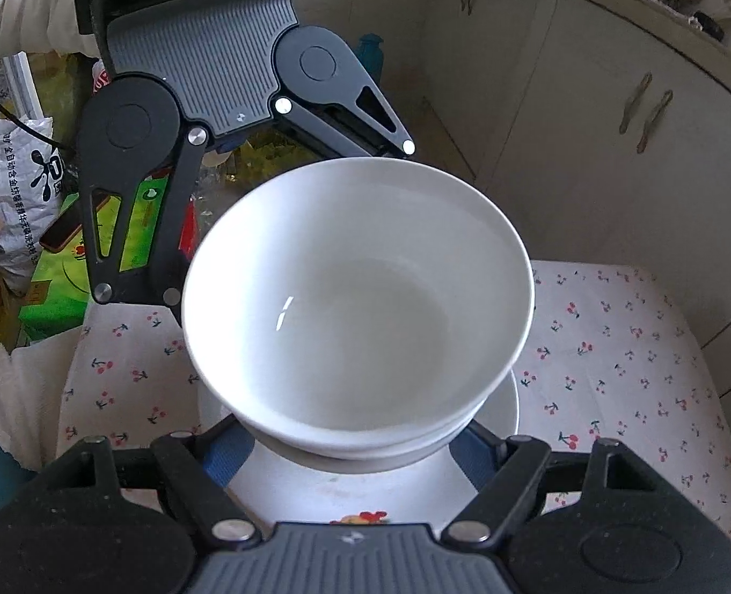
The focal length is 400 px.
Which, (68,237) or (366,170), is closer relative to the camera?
(366,170)

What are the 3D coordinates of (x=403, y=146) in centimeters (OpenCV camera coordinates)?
(2.1, -8.0, 20.1)

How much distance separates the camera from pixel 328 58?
172 millimetres

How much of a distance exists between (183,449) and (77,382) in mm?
200

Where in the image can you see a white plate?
(506,405)

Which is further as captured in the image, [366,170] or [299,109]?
[299,109]

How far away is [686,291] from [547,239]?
0.418m

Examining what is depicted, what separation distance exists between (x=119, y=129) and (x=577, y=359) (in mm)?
330

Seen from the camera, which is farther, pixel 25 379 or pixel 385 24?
pixel 385 24

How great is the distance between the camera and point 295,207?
139 mm

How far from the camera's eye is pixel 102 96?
0.412ft

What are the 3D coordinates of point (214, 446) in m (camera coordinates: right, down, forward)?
(-0.042, 0.042, 0.101)

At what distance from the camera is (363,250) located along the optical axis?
14.6cm

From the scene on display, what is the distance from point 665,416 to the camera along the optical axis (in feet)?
0.850

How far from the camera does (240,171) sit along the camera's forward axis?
112.0cm

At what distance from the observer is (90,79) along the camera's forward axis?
0.920 meters

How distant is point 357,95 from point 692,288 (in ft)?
2.002

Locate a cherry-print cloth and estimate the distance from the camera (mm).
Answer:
(634, 357), 292 mm

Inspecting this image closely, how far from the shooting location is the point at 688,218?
0.478 m
